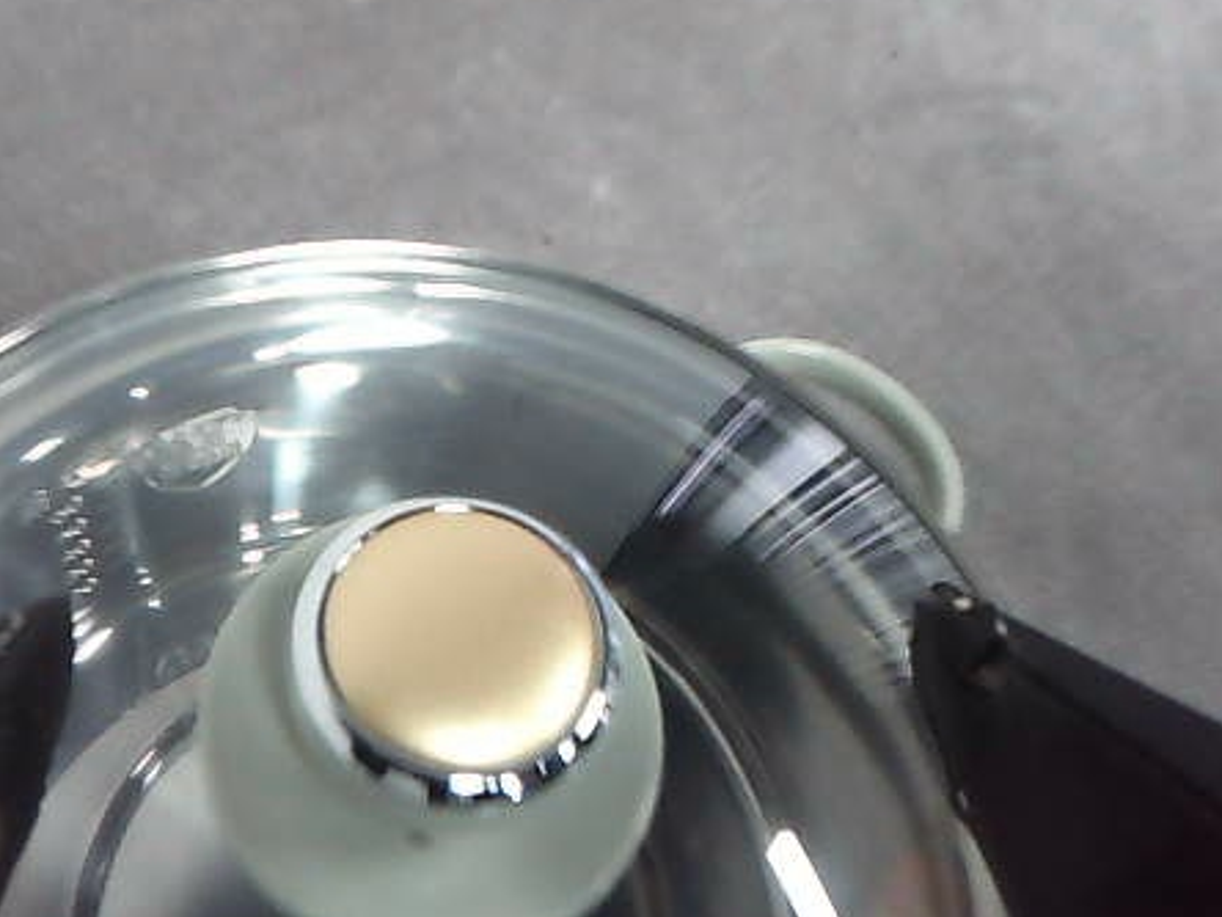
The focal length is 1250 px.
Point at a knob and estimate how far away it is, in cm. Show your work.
Pixel: (438, 747)
Opposite edges: (218, 814), (645, 660)
Size in pixels = √((645 − 218)² + (814 − 660)²) = 454 px
Actual size ≈ 6.8 cm
Depth = focal length × actual size ÷ size in pixels = 1250 × 6.8 ÷ 454 = 18.7 cm
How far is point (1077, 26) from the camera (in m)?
0.641
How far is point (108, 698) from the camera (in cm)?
28.2
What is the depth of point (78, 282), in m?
0.446
